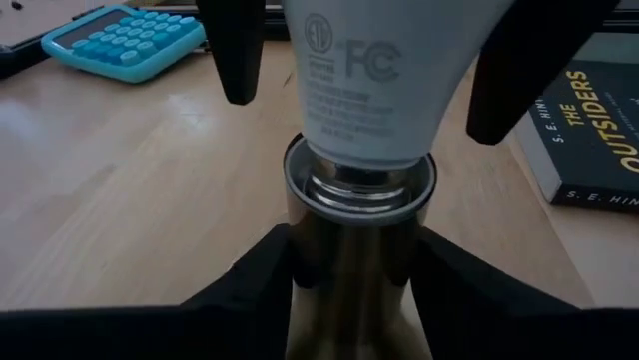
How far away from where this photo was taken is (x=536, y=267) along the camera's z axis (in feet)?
0.504

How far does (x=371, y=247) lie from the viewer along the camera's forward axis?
8.3 cm

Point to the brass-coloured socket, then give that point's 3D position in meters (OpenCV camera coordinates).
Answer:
[354,270], at (0.009, 0.025, 0.089)

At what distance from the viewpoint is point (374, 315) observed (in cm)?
10.1

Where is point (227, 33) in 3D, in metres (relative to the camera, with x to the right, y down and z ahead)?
(-0.024, -0.037, 0.082)

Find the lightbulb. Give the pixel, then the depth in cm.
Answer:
(369, 80), 6.5 cm

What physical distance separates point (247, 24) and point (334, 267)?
67 millimetres

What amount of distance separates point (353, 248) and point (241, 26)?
63 mm

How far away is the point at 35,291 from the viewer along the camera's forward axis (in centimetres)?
14.9

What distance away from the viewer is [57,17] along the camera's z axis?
18.63 inches

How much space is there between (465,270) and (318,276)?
0.040 meters

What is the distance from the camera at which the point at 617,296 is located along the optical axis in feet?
0.469

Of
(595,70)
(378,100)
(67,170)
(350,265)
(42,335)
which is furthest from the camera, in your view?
(595,70)

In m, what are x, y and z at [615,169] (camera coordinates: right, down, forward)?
(0.160, -0.006, 0.174)

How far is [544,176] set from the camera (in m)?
0.188

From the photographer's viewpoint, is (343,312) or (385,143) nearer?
(385,143)

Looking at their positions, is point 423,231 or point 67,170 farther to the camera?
point 67,170

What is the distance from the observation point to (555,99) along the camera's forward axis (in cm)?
23.1

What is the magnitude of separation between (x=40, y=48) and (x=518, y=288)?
1.559 ft
